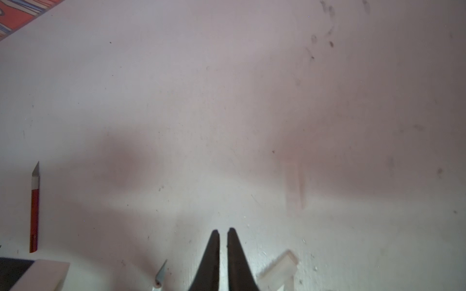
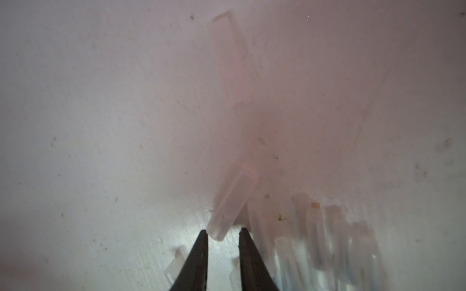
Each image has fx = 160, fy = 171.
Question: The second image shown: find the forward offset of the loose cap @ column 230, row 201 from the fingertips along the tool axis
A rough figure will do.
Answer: About 16 mm

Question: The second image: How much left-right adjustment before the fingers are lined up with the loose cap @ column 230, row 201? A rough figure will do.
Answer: Right by 3 mm

